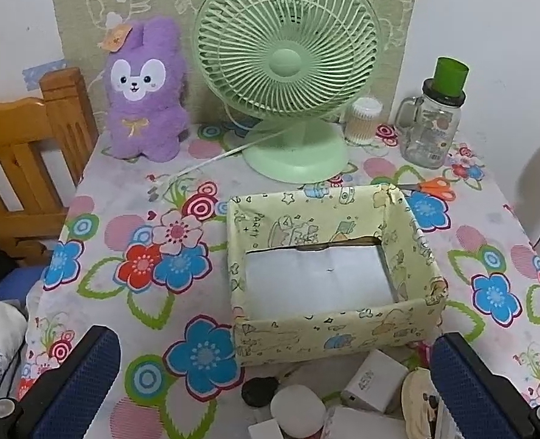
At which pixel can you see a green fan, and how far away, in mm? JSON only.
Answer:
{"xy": [287, 53], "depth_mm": 365}

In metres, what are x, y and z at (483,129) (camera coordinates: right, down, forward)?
(0.475, -0.200, 0.717)

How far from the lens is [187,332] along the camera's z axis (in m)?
0.385

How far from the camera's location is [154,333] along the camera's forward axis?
0.381 meters

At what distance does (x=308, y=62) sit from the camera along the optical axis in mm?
371

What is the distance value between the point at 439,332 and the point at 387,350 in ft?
0.234

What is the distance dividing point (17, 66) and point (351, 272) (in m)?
0.650

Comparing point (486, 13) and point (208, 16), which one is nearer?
point (208, 16)

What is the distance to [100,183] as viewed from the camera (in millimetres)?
544

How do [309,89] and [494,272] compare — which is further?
[494,272]

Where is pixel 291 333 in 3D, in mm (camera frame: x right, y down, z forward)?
(18, 97, 306)

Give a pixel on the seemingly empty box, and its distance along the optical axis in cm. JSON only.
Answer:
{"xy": [324, 273], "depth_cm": 43.7}

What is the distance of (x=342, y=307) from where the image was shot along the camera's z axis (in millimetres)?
406

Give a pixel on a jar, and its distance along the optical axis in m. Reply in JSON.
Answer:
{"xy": [433, 120], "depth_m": 0.529}

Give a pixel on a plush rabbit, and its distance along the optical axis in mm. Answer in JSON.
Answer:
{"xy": [145, 90], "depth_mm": 508}

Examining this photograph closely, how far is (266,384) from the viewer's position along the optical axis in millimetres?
346

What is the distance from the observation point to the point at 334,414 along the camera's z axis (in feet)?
0.989

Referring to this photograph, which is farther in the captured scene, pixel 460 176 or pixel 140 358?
pixel 460 176

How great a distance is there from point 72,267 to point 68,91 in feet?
0.971

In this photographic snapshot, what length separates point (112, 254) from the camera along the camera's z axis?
453mm

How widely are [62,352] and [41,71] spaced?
48.1cm
